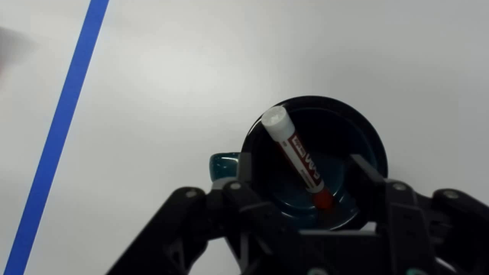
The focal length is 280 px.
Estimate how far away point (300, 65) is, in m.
0.298
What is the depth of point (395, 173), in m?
0.276
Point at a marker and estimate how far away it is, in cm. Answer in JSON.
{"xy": [296, 152], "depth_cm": 20.3}
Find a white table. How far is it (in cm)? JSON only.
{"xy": [172, 115], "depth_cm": 31.0}
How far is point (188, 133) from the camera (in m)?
0.306
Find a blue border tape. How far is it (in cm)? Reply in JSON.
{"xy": [63, 115], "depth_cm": 32.7}
